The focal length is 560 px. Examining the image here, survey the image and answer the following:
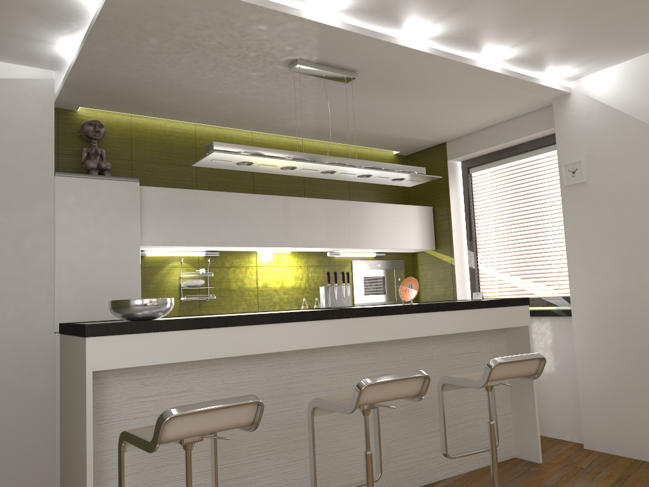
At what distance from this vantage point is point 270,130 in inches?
192

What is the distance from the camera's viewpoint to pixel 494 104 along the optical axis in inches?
176

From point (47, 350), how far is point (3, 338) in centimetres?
25

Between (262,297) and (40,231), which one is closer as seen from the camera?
(40,231)

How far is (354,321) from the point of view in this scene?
312 centimetres

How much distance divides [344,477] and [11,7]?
3089 millimetres

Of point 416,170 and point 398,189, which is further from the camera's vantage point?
point 398,189

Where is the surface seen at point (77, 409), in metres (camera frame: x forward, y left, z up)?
(2.46, 1.08, -0.73)

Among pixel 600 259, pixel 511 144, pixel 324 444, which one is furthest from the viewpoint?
pixel 511 144

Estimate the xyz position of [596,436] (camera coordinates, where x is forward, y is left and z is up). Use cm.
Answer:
(409, -198, -140)

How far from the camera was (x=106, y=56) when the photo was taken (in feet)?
10.8

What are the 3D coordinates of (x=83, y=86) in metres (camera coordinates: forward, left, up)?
(3.72, 1.59, 1.04)

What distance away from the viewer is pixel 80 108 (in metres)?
4.18

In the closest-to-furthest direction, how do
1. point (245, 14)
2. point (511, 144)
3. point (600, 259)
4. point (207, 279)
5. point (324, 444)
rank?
point (245, 14), point (324, 444), point (600, 259), point (207, 279), point (511, 144)

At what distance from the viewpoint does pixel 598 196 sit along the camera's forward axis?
410cm

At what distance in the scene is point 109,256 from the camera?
3.73 meters

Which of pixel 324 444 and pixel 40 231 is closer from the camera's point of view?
pixel 324 444

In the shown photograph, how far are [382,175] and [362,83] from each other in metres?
0.69

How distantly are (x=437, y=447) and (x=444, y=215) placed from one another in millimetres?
2510

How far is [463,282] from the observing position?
544 centimetres

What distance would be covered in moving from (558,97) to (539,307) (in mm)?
9801

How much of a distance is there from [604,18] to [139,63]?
9.11ft

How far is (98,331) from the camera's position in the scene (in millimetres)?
2367
